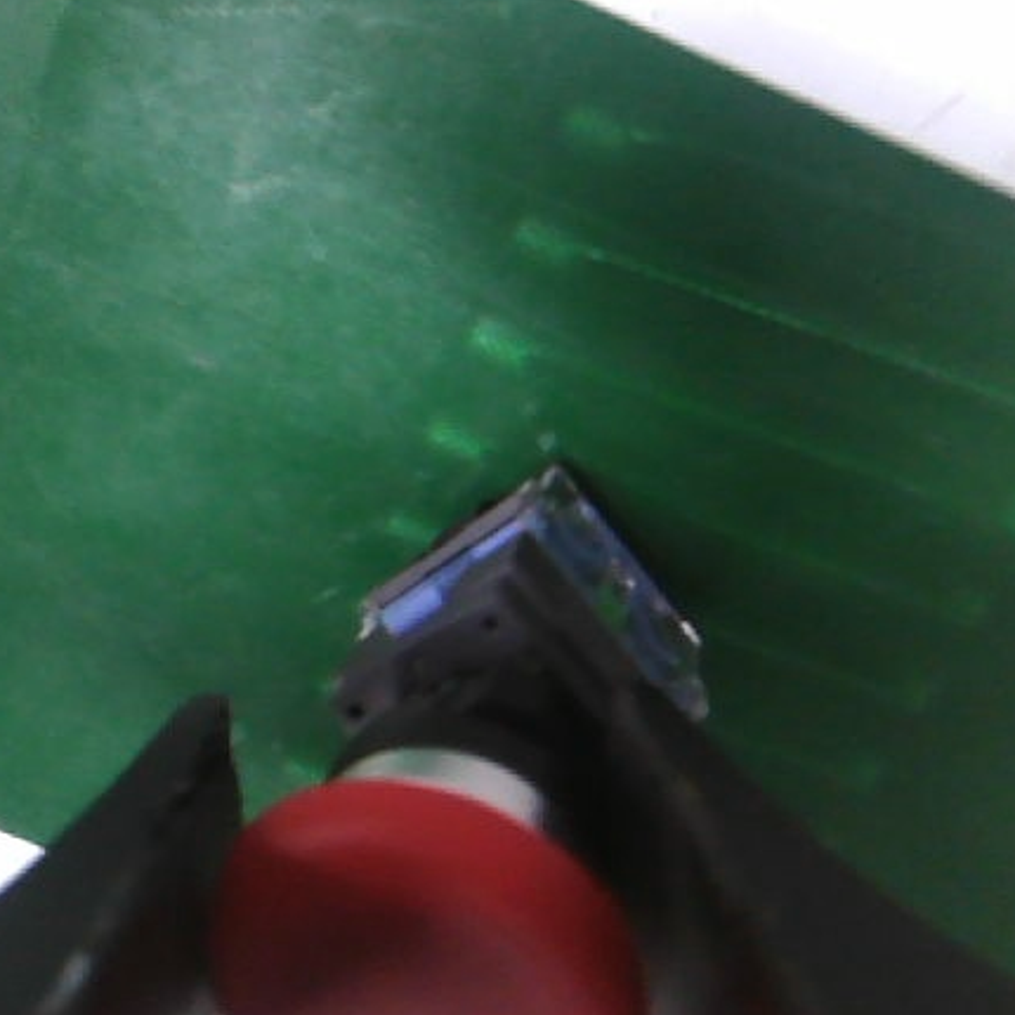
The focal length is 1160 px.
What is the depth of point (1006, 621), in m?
0.16
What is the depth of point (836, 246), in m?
0.15
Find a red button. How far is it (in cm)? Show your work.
Location: (393, 921)
Opposite edges: (215, 918), (621, 918)
Span in pixels = 621 - 215 = 406 px
Real span: about 3.1 cm
Depth = focal length * real span / span in pixels = 1160 * 3.1 / 406 = 8.9 cm
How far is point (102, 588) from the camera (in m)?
0.17
